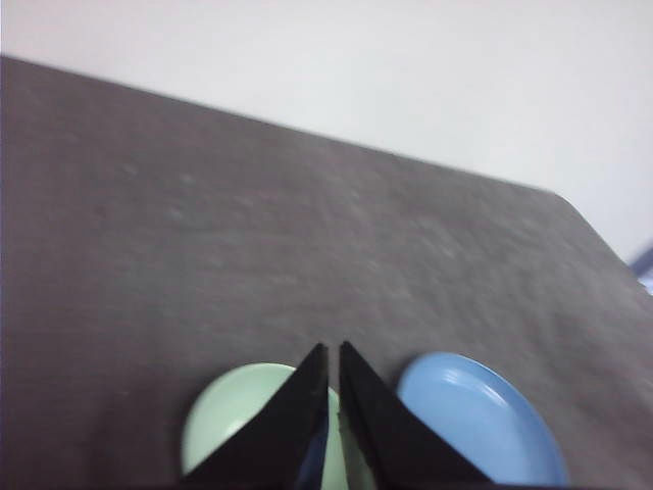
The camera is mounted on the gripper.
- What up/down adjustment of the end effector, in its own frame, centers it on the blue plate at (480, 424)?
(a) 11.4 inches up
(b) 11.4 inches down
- (b) 11.4 inches down
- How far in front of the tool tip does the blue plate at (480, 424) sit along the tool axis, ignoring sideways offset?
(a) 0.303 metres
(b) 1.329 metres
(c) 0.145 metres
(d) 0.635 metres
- (a) 0.303 metres
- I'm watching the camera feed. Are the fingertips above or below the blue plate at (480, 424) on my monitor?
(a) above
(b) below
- (a) above
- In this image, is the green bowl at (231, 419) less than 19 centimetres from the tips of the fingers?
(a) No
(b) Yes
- (a) No
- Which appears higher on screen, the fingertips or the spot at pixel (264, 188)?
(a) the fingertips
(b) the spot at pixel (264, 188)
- (b) the spot at pixel (264, 188)
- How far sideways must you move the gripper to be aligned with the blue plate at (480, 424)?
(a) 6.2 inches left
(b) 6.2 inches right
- (b) 6.2 inches right
